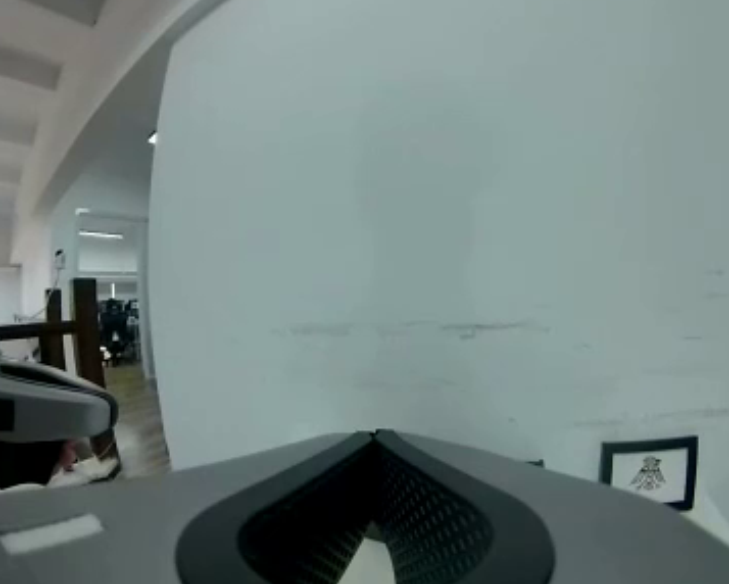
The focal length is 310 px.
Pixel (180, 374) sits 81.3 centimeters from the camera.
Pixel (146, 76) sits 107.2 centimeters from the camera.
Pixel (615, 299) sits 34.4 centimeters from the camera.
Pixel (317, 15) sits 56.8 centimeters from the camera.
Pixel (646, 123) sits 30.7 centimeters from the camera.
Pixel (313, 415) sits 58.0 centimeters from the camera.
